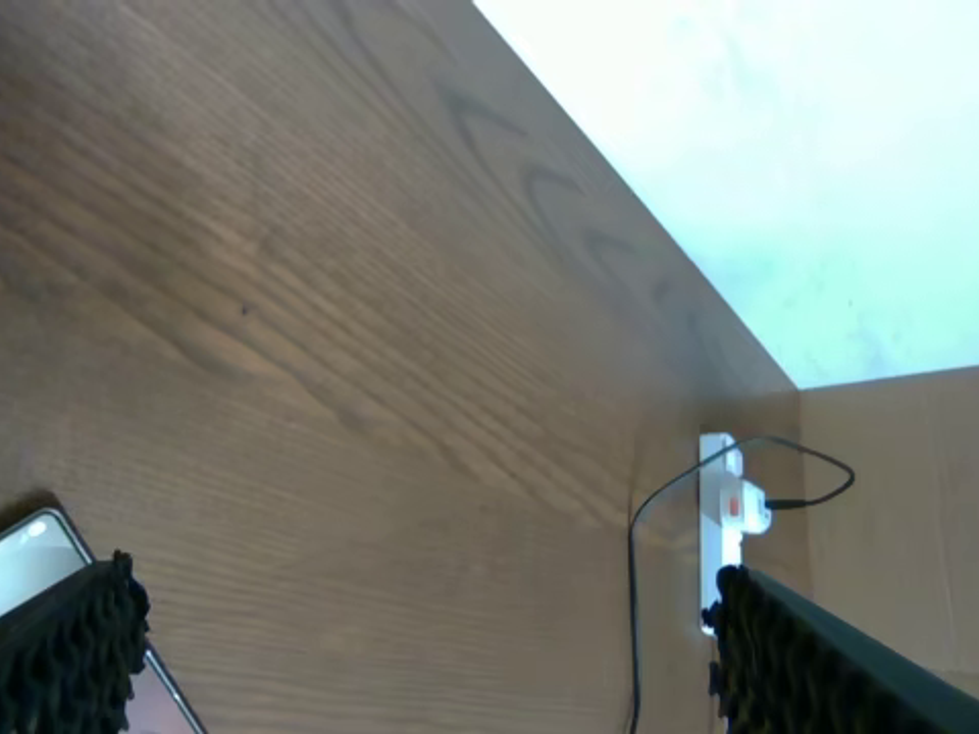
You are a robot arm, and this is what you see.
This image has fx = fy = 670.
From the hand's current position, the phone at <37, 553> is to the left.
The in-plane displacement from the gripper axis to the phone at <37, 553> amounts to 0.14m left and 0.09m down.
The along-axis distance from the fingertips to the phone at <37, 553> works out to 0.10m.
